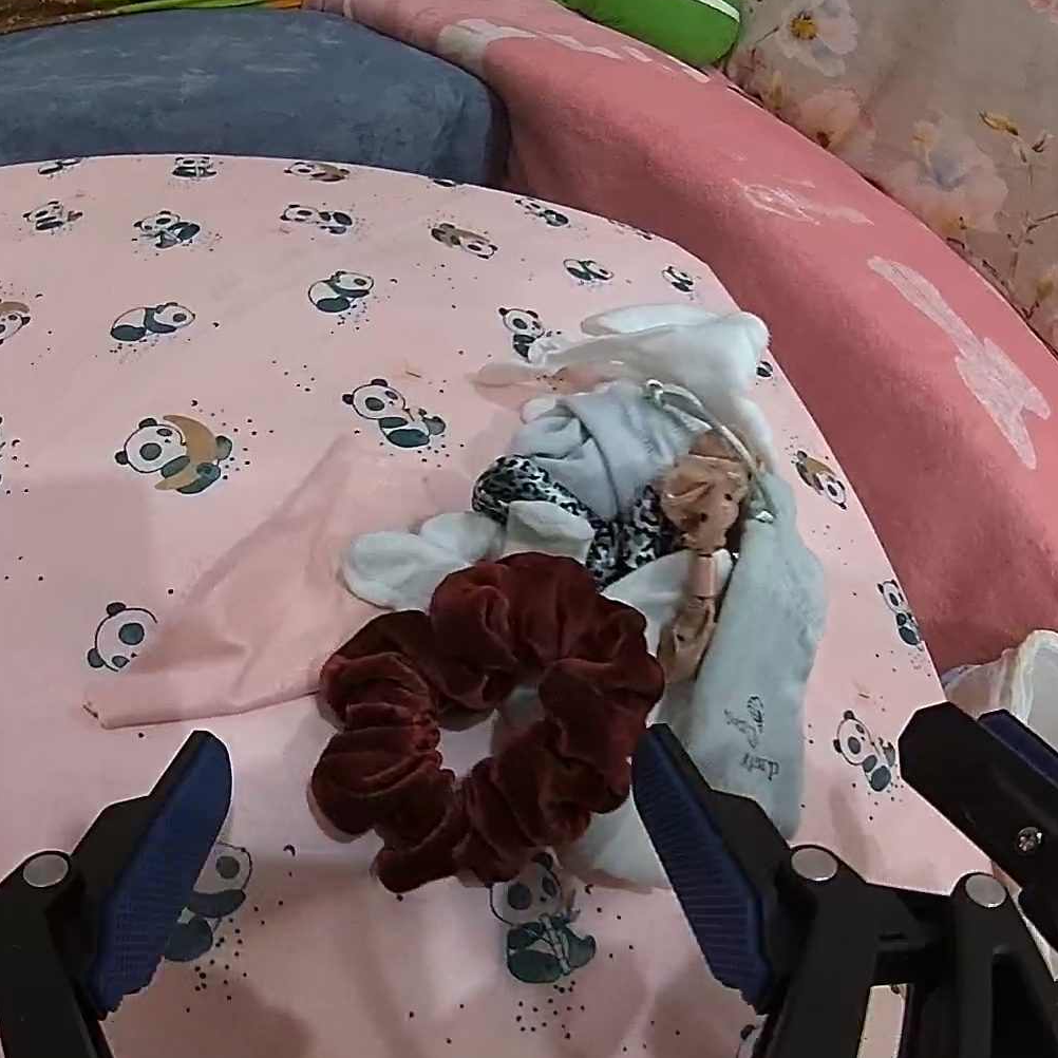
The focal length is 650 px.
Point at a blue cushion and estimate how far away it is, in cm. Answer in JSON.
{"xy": [274, 83], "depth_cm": 44.2}
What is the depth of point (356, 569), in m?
0.177
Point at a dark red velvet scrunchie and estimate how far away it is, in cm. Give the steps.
Location: (521, 618)
Edge pixels: (325, 817), (644, 631)
Size in the image = sqrt((644 - 325)^2 + (817 - 631)^2) = 369 px
Physical size: about 8.3 cm
Depth = focal length * physical size / size in the image = 650 * 8.3 / 369 = 14.6 cm
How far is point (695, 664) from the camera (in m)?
0.160
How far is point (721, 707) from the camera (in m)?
0.155
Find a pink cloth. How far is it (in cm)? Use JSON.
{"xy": [920, 398], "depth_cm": 34.5}
